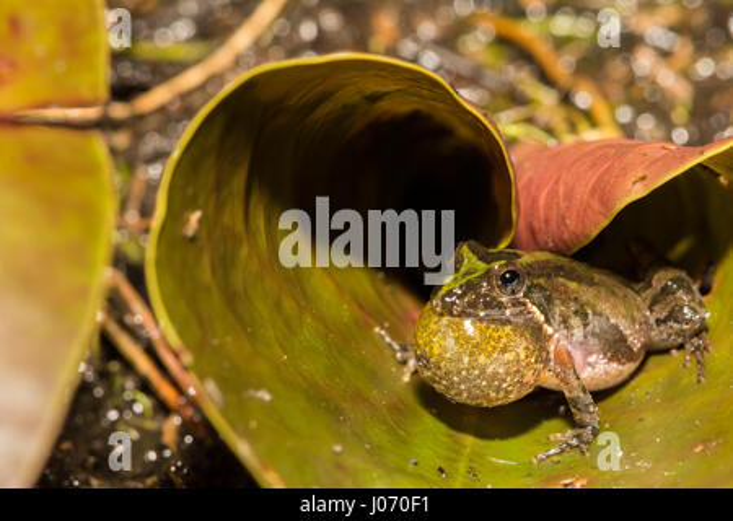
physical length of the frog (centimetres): 3.3
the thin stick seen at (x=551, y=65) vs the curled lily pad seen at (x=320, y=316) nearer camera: curled lily pad
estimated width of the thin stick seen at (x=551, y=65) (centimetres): 0.3
